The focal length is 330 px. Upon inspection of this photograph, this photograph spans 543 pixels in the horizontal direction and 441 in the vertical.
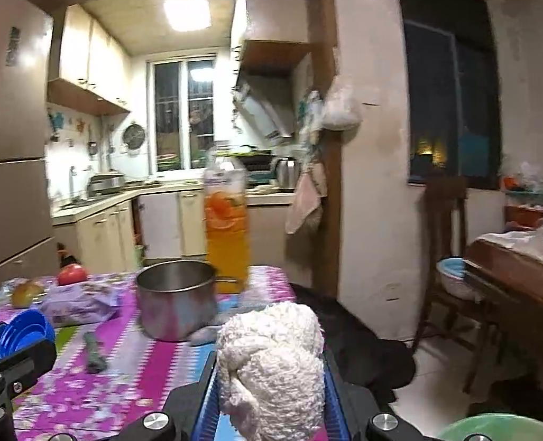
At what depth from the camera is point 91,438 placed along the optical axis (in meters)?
0.249

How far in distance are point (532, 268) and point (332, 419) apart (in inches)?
37.32

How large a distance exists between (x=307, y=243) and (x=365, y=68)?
978mm

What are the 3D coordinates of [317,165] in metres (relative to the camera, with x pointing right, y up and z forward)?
(0.220, 0.273, 1.556)

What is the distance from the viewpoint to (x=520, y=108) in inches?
62.21

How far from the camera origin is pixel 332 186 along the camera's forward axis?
4.960 ft

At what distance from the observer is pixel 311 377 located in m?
0.089

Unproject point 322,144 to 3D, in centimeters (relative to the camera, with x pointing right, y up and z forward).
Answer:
(24.2, 36.9, 152.0)

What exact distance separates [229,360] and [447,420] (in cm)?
141.6

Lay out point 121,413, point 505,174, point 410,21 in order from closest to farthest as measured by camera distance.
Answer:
1. point 121,413
2. point 410,21
3. point 505,174

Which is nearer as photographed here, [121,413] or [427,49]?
[121,413]

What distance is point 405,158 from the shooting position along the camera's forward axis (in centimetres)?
151.3

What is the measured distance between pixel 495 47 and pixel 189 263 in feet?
7.752

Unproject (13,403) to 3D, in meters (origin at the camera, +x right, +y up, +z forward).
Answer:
(-0.348, -0.221, 0.276)

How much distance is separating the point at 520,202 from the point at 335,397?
2014 millimetres

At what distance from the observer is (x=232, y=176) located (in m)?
0.597

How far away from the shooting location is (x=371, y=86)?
142.4cm

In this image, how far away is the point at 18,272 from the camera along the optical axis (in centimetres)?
91.6

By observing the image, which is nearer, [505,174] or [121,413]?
[121,413]

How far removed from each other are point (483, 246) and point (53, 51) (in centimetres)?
247.1

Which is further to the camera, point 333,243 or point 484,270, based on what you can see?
point 333,243

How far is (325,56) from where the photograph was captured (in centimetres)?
142.4

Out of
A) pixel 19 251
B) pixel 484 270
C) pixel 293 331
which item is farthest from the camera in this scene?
pixel 19 251
